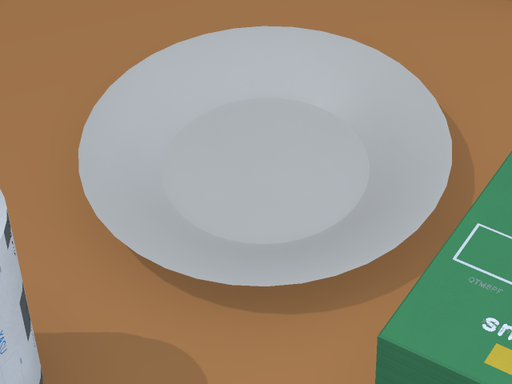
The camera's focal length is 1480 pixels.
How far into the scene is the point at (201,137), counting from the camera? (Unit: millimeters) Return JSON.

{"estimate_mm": 715}

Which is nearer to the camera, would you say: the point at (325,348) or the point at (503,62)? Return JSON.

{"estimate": "point at (325,348)"}

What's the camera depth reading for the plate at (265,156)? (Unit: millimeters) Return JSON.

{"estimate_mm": 704}

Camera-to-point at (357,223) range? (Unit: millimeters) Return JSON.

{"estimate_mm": 666}

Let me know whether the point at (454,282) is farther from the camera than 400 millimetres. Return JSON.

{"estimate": true}

